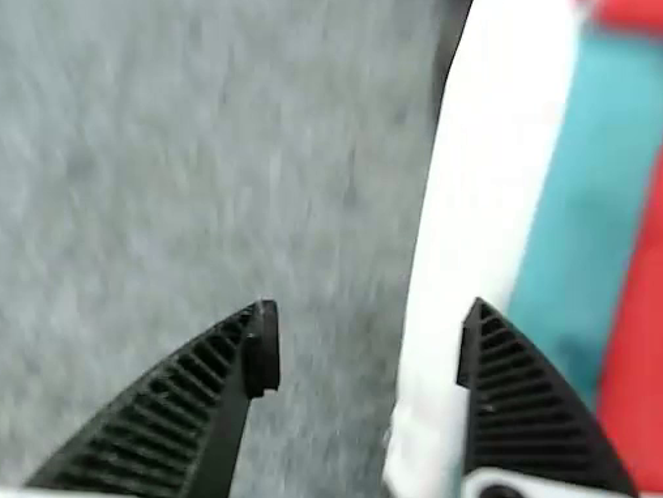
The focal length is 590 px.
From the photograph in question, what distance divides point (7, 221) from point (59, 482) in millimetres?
151

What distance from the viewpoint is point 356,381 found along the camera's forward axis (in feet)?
0.623

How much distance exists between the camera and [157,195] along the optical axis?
0.678 feet

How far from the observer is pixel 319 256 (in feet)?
0.661

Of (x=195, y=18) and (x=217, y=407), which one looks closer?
(x=217, y=407)

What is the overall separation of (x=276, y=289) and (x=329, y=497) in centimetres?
6.5

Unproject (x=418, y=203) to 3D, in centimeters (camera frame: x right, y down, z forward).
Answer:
(3.0, -1.6, 20.7)

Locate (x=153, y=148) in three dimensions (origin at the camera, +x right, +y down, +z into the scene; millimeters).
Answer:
(-65, -37, 212)

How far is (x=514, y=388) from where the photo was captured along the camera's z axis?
100mm

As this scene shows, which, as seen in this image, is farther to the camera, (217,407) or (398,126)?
(398,126)

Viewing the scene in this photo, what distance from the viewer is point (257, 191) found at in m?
0.208

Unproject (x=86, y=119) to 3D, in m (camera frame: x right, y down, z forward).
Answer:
(-0.091, -0.048, 0.215)

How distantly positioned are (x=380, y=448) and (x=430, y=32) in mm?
150

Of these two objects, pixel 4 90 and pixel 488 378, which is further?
pixel 4 90

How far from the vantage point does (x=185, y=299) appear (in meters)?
0.198

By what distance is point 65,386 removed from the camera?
0.189 metres

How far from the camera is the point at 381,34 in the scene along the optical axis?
22.5 centimetres

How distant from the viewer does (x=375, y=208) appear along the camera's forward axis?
0.677 ft

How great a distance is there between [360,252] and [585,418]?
11.5 centimetres

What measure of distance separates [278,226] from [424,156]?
5.8 centimetres

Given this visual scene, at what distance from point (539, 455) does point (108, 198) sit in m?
0.168
